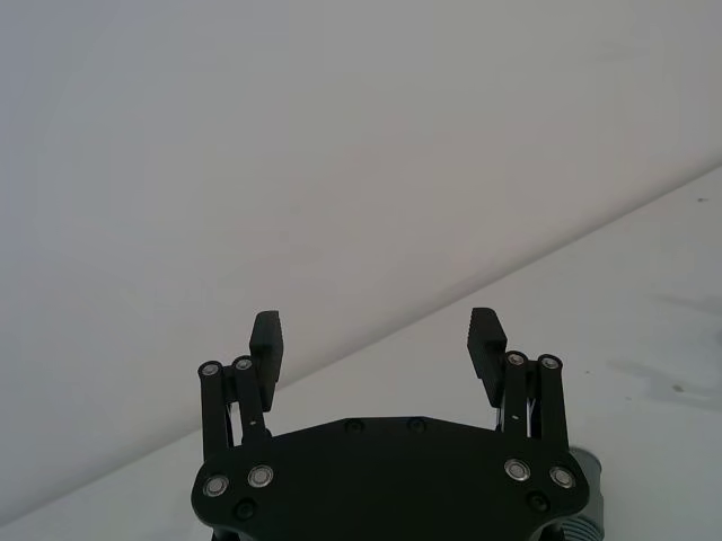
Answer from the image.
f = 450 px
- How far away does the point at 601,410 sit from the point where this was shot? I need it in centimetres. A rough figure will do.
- approximately 24 cm
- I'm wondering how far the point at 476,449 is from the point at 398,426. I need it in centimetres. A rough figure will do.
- approximately 2 cm
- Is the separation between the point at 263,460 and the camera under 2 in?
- no
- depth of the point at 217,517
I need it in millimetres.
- approximately 88 mm
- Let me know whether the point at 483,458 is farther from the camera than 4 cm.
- yes
